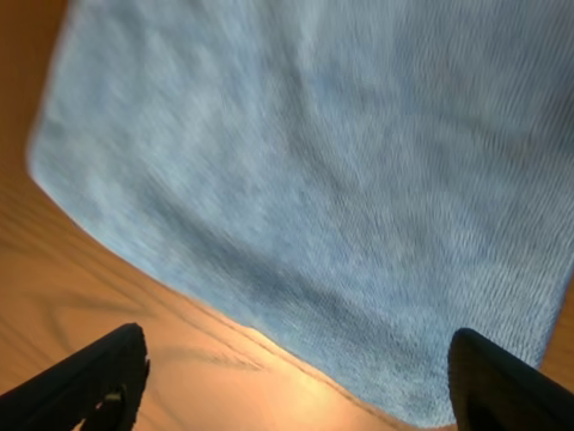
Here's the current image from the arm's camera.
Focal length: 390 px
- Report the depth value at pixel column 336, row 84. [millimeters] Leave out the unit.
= 188
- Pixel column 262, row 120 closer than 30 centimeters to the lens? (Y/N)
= Y
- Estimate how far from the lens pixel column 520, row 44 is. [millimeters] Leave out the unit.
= 157
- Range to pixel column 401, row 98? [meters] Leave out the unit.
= 0.177
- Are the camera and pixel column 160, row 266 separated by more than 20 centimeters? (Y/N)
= Y
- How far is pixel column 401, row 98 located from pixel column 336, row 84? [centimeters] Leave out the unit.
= 3.2
